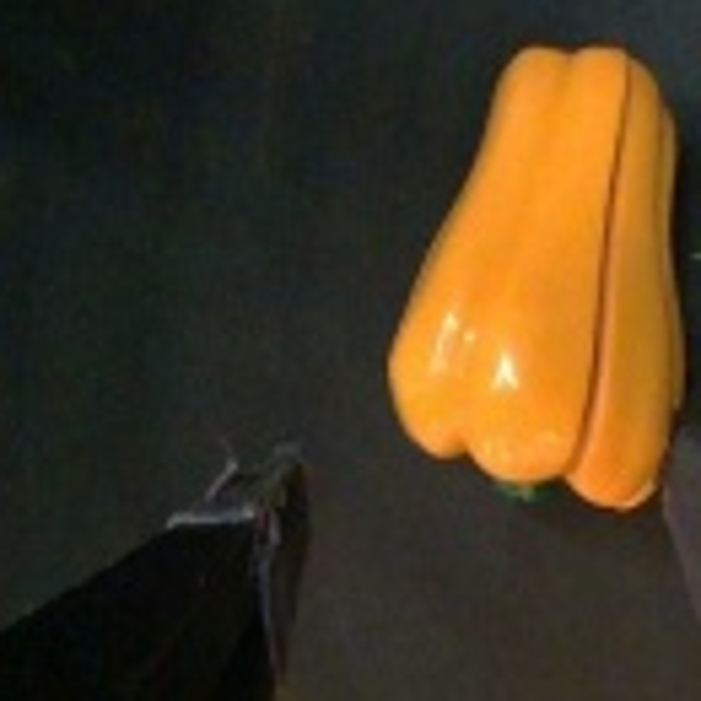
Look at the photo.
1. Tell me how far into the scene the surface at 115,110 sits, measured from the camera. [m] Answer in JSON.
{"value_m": 0.235}
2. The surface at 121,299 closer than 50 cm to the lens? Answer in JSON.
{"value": true}
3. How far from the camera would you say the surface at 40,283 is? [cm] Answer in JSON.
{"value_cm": 26.2}
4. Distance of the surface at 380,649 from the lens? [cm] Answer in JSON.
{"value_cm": 18.9}
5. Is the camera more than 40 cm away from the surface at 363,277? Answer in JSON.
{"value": false}
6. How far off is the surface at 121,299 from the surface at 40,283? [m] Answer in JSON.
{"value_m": 0.038}
